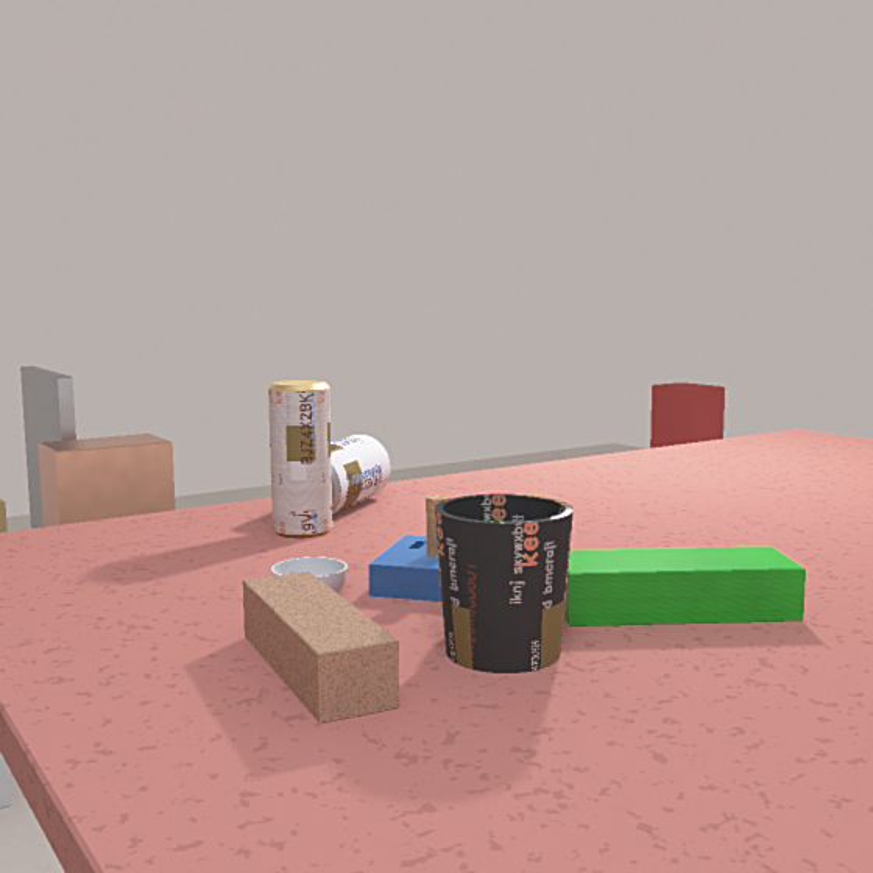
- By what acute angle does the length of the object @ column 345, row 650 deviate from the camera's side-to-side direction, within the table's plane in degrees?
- 64 deg
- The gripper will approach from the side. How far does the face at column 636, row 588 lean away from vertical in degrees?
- 0 deg
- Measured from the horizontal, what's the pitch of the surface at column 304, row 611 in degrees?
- 0 deg
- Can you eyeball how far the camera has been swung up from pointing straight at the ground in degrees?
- 82 deg
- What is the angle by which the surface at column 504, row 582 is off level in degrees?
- 86 deg
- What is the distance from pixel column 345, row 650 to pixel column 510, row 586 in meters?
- 0.105 m
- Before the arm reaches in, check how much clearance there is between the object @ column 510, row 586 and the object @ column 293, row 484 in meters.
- 0.242 m
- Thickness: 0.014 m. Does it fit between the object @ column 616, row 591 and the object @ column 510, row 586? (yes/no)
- yes
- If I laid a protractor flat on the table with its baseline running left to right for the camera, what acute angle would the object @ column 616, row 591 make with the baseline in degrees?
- 3 deg
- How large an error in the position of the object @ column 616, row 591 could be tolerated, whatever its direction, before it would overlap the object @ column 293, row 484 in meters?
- 0.258 m
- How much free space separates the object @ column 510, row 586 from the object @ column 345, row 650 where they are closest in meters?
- 0.051 m
